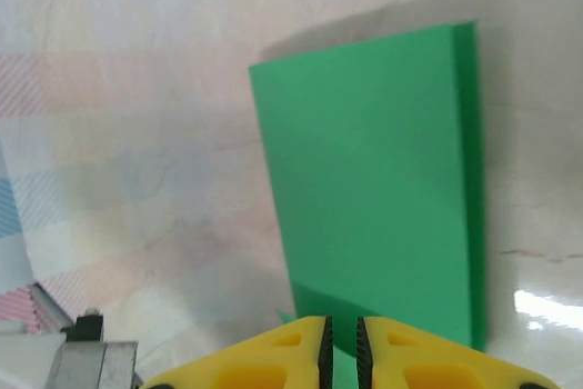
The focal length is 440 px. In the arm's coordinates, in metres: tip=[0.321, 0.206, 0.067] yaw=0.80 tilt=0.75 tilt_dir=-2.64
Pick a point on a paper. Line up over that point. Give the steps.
Paper: pixel (371, 183)
Going straight down, the gripper lands at: (458, 258)
Offset right in the picture ≈ -0.032 m
Offset up in the picture ≈ 0.017 m
Picture right, in the arm's axes = (cos(yaw), sin(yaw)) = (cos(0.80), sin(0.80)) = (0.697, 0.717)
Picture up, in the arm's axes = (-sin(yaw), cos(yaw)) = (-0.717, 0.697)
Move = offset right × picture right + offset up × picture up = -0.032 × (0.697, 0.717) + 0.017 × (-0.717, 0.697) = (-0.034, -0.011) m
Target = tip + move = (0.321, 0.206) + (-0.034, -0.011) = (0.287, 0.195) m
Length of the move = √((-0.034)² + (-0.011)²) = 0.036 m
Lined up already (within 0.02 m)? 0.036 ≥ 0.02, so no
